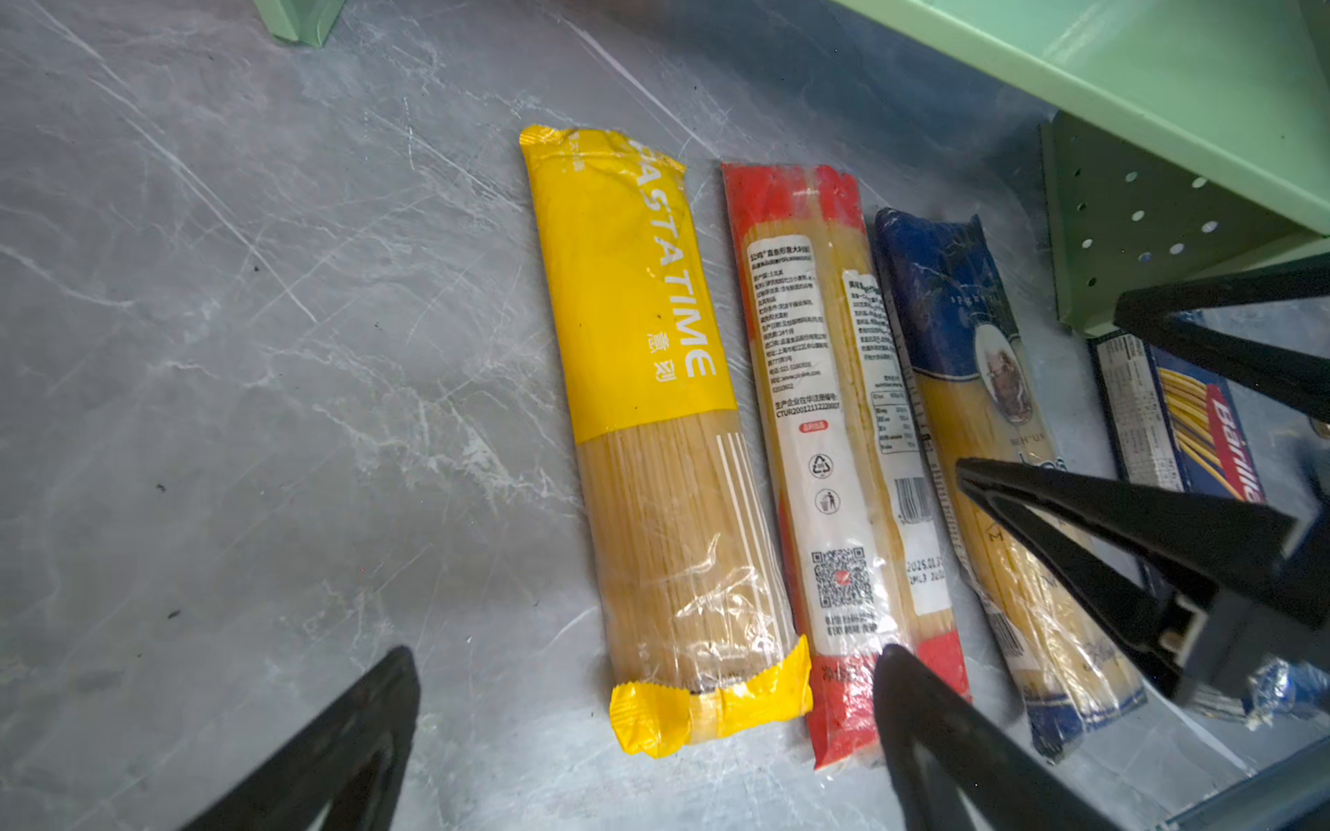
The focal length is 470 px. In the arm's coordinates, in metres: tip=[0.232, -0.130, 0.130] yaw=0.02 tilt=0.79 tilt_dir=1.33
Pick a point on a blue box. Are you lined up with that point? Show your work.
Blue box: at (1179, 424)
Going straight down, the gripper lands at: (572, 612)
Offset right in the picture ≈ 0.356 m
Offset up in the picture ≈ 0.093 m
Picture right, in the arm's axes = (cos(yaw), sin(yaw)) = (cos(0.02), sin(0.02)) = (1.000, 0.020)
Picture up, in the arm's axes = (-sin(yaw), cos(yaw)) = (-0.020, 1.000)
Move = offset right × picture right + offset up × picture up = 0.356 × (1.000, 0.020) + 0.093 × (-0.020, 1.000) = (0.354, 0.100) m
Target = tip + move = (0.232, -0.130) + (0.354, 0.100) = (0.586, -0.030) m
Distance to move = √(0.354² + 0.100²) = 0.368 m
Lined up (within 0.02 m)? 0.368 ≥ 0.02, so no
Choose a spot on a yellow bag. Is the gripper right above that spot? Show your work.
Yellow bag: at (649, 403)
Going straight down, the gripper lands at: (572, 612)
Offset right in the picture ≈ 0.025 m
Offset up in the picture ≈ 0.083 m
Picture right, in the arm's axes = (cos(yaw), sin(yaw)) = (cos(0.02), sin(0.02)) = (1.000, 0.020)
Picture up, in the arm's axes = (-sin(yaw), cos(yaw)) = (-0.020, 1.000)
Move = offset right × picture right + offset up × picture up = 0.025 × (1.000, 0.020) + 0.083 × (-0.020, 1.000) = (0.023, 0.084) m
Target = tip + move = (0.232, -0.130) + (0.023, 0.084) = (0.255, -0.046) m
Distance to move = √(0.023² + 0.084²) = 0.087 m
Lined up (within 0.02 m)? 0.087 ≥ 0.02, so no
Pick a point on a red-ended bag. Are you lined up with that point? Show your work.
Red-ended bag: at (829, 431)
Going straight down, the gripper lands at: (572, 612)
Offset right in the picture ≈ 0.114 m
Offset up in the picture ≈ 0.076 m
Picture right, in the arm's axes = (cos(yaw), sin(yaw)) = (cos(0.02), sin(0.02)) = (1.000, 0.020)
Picture up, in the arm's axes = (-sin(yaw), cos(yaw)) = (-0.020, 1.000)
Move = offset right × picture right + offset up × picture up = 0.114 × (1.000, 0.020) + 0.076 × (-0.020, 1.000) = (0.112, 0.078) m
Target = tip + move = (0.232, -0.130) + (0.112, 0.078) = (0.344, -0.052) m
Distance to move = √(0.112² + 0.078²) = 0.136 m
Lined up (within 0.02 m)? 0.136 ≥ 0.02, so no
